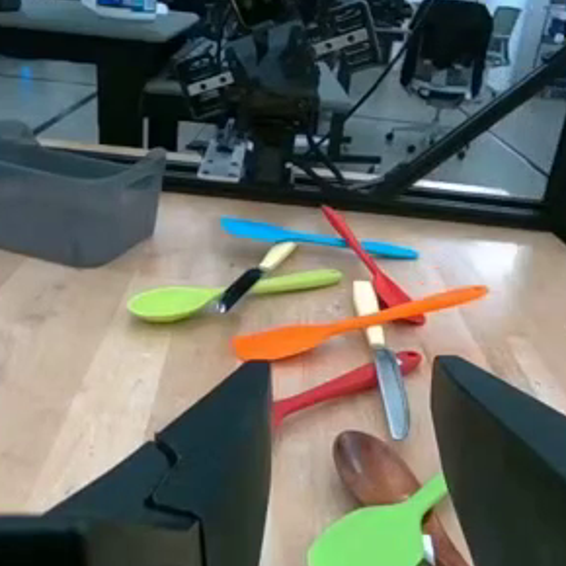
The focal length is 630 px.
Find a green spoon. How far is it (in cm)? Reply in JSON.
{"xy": [367, 551], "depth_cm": 27.8}
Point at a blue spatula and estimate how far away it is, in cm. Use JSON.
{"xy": [241, 229], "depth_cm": 59.5}
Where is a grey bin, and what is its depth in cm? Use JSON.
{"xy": [51, 203], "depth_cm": 51.3}
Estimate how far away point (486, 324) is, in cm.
53.4
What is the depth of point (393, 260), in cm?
63.9
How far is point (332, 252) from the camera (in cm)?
63.4
